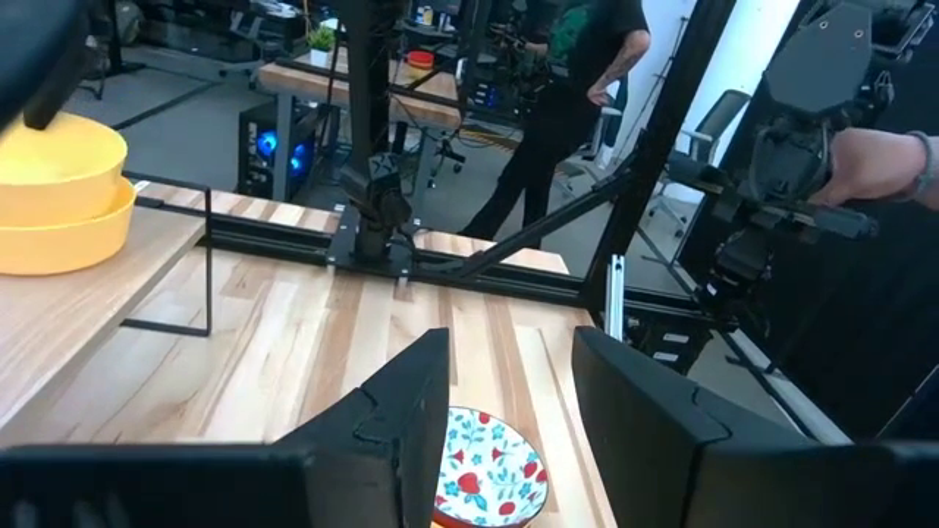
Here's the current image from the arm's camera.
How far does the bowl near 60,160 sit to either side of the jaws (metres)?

Left by 0.340 metres

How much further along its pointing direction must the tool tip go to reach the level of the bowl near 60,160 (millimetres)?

285 millimetres

